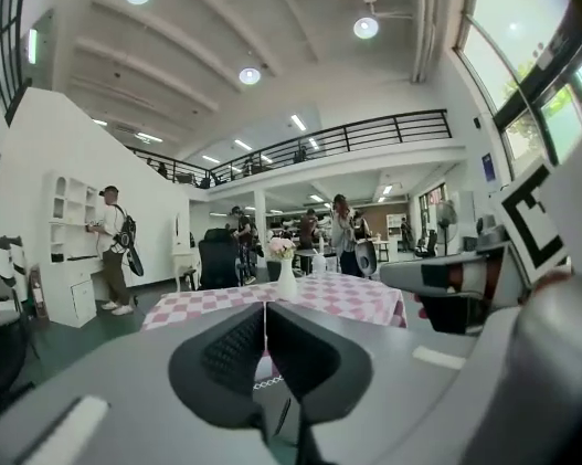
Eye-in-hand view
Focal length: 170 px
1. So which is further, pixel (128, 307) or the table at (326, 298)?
Pixel (128, 307)
